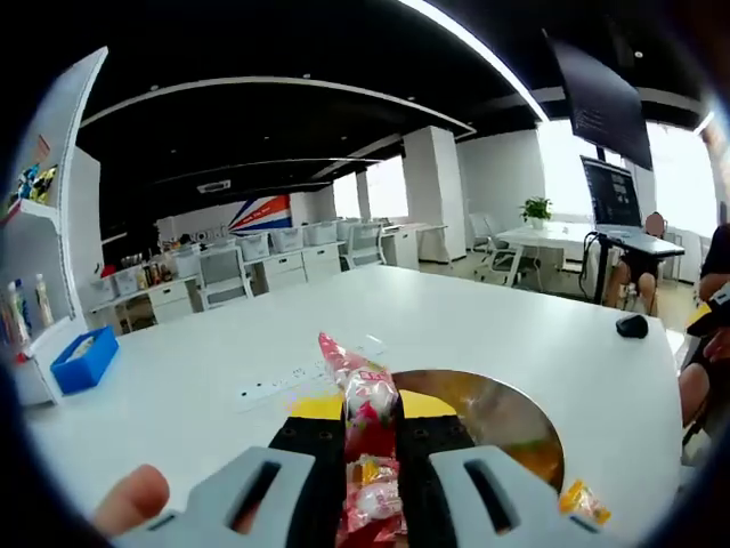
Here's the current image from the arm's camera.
[INFO] range to the pink-wrapped marshmallow at (363,396): 0.088 m.
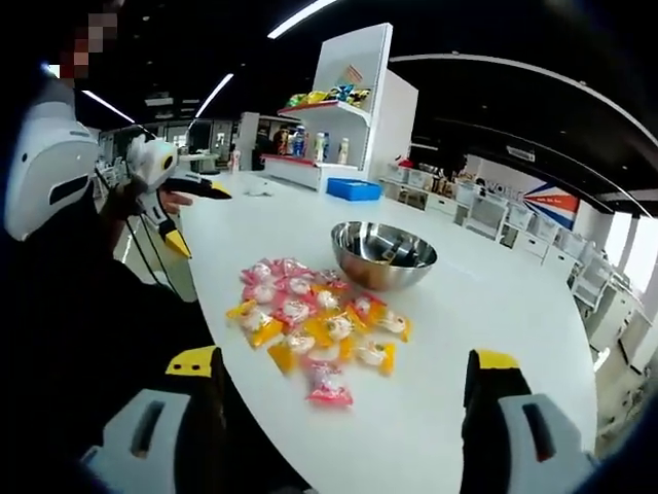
[INFO] range to the white table at (504,298): 0.420 m.
